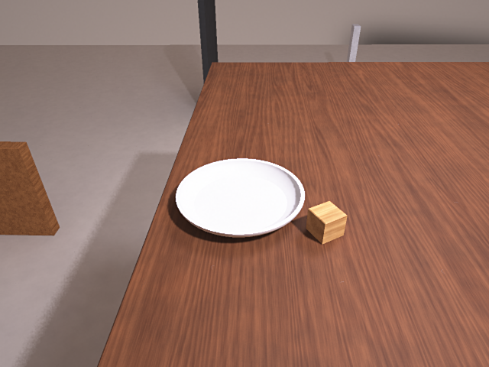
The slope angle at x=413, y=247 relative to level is 0°.
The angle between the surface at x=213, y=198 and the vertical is 90°.
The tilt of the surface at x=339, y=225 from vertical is 0°.
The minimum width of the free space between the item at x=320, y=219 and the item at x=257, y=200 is 11 millimetres.
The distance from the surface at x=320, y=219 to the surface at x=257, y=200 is 101 millimetres.
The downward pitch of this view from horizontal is 34°.
